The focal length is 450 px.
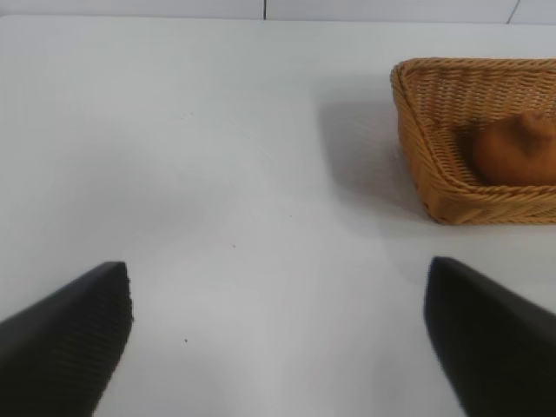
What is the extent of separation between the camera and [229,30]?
0.656 m

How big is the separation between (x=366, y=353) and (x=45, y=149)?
389 mm

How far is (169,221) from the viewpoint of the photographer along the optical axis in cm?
43.8

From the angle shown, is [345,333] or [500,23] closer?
[345,333]

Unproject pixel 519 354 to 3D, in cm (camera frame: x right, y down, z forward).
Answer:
(4.0, 2.7, 7.7)

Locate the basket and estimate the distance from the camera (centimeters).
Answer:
[425,164], 40.4 centimeters

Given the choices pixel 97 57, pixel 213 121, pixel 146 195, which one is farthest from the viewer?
pixel 97 57

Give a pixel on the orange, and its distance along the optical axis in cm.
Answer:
(518, 149), 43.6 cm

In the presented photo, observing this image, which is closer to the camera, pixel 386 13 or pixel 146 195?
pixel 146 195

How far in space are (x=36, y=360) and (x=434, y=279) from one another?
8.6 cm

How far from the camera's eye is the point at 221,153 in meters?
0.501

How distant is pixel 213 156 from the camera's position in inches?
19.57

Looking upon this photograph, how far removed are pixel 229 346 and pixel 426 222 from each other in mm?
231

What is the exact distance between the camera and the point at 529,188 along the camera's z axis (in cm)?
37.7

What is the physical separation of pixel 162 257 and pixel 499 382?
0.363 meters

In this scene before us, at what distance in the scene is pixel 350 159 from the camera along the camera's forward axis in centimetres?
50.8

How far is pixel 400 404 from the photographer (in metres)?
0.345

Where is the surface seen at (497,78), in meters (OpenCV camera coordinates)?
(0.234, -0.129, 0.494)

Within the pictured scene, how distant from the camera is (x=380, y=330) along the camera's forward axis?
381 mm
